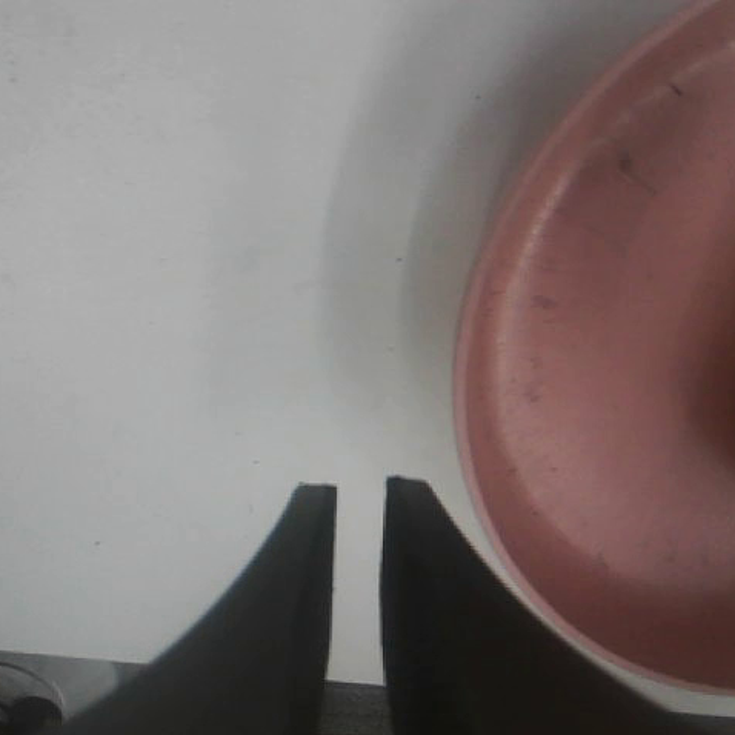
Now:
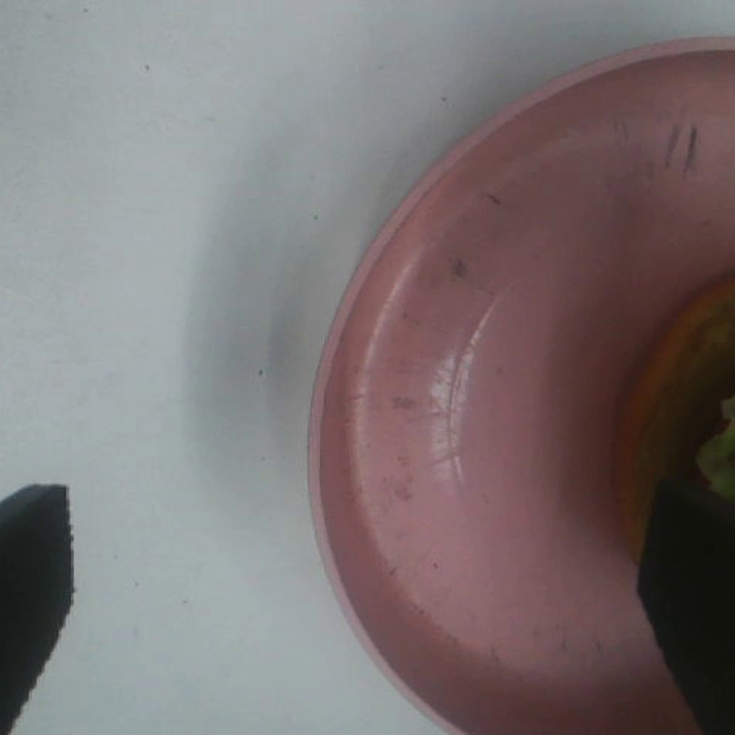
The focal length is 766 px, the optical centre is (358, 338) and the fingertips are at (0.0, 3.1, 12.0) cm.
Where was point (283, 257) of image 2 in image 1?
[438, 138]
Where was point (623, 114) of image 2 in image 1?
out of view
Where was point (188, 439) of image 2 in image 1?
[320, 321]
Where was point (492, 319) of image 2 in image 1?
[652, 220]
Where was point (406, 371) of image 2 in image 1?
[552, 270]
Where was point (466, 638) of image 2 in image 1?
[576, 541]
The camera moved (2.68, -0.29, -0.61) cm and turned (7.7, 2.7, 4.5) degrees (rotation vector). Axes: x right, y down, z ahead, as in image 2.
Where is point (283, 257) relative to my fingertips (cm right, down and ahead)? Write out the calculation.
Match in image 1: (438, 138)
Lens distortion: small
Without the rotation = (438, 138) rotated by (-7.7, -2.7, -4.5) degrees = (389, 241)
Disparity in x = 389 - 283 = 106 px
Pixels from centre = 389 - 358 = 31 px
Depth = (focal length × move right - pixels from centre × move ahead) / disparity = (766 × 2.68 - 31 × (-0.61)) / 106 = (2052.88 - (-18.91)) / 106 = 2071.79 / 106 = 19.5 cm
Right of the camera = (x - centre x) × depth / focal length = (283 - 358) × 19.5 / 766 = -1.9 cm
Down from the camera = (y - centre y) × depth / focal length = (257 - 338) × 19.5 / 766 = -2.1 cm
Offset = (right, down, depth) - fingertips = (-1.9, -2.1, 19.5) - (0.0, 3.1, 12.0) = (-1.9, -5.2, 7.5) cm
Between the fingers? no
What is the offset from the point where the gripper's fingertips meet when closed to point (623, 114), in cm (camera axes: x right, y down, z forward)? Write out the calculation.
Match in image 1: out of view, so can't triangulate
Depth by eye ≈ 19.0 cm
Right of the camera = (x - centre x) × depth / focal length = (623 - 358) × 19.0 / 766 = 6.6 cm
Down from the camera = (y - centre y) × depth / focal length = (114 - 338) × 19.0 / 766 = -5.6 cm
Offset = (right, down, depth) - fingertips = (6.6, -5.6, 19.0) - (0.0, 3.1, 12.0) = (6.6, -8.7, 7.0) cm
Between the fingers? no
